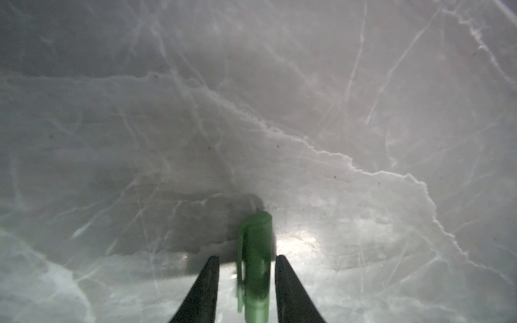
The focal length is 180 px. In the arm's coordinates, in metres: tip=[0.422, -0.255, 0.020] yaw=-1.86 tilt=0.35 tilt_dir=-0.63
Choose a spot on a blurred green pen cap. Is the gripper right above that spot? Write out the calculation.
Blurred green pen cap: pixel (256, 252)
Where the gripper would land: (246, 268)
Offset right in the image ≈ 0.005 m
Offset up in the image ≈ 0.011 m
Image right, in the arm's axes = (cos(yaw), sin(yaw)) = (cos(-1.86), sin(-1.86)) = (-0.285, -0.958)
Image up, in the arm's axes = (-sin(yaw), cos(yaw)) = (0.958, -0.285)
Move = offset right × image right + offset up × image up = 0.005 × (-0.285, -0.958) + 0.011 × (0.958, -0.285) = (0.009, -0.008) m
Target = tip + move = (0.422, -0.255) + (0.009, -0.008) = (0.431, -0.263) m
Length of the move = √(0.009² + (-0.008)²) = 0.012 m
Lined up (within 0.02 m)? 0.012 < 0.02, so yes
